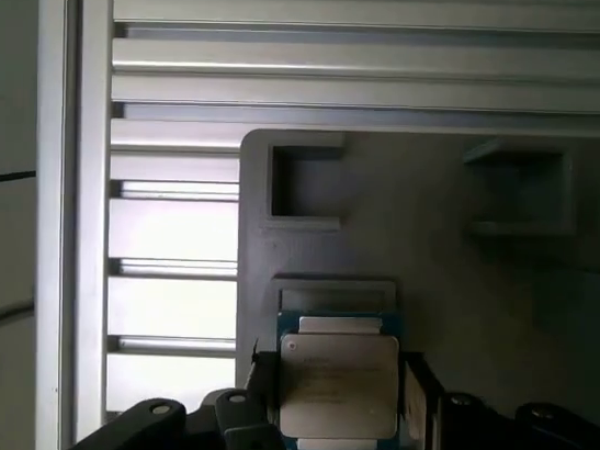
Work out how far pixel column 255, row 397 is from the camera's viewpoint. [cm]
approx. 11.8 centimetres
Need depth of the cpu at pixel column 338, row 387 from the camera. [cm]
approx. 15.3 centimetres
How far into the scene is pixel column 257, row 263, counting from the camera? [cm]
approx. 21.1 centimetres
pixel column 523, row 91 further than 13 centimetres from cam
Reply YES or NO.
YES
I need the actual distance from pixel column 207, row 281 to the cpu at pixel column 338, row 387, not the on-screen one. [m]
approx. 0.094 metres
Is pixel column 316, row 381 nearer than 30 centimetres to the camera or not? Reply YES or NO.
YES
